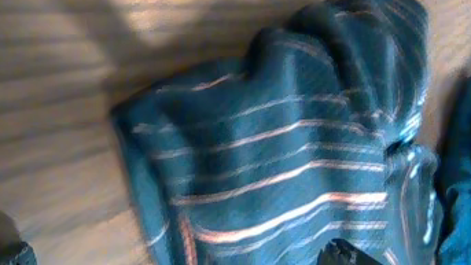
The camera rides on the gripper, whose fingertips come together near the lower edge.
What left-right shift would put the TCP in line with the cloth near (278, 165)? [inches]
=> 1.1 inches right
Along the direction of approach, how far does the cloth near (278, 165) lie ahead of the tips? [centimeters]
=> Approx. 3.2 centimeters
